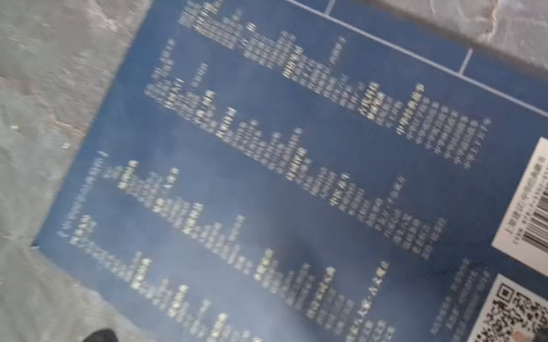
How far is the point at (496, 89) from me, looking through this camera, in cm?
Somewhere near 11.8 cm.
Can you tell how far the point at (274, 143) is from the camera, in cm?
Close to 14.2 cm.
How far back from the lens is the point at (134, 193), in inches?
The depth is 6.3 in.
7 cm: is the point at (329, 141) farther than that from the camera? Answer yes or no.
Yes
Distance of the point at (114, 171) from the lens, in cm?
Looks like 16.4 cm.
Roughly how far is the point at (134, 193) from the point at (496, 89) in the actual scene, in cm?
roughly 12.8 cm
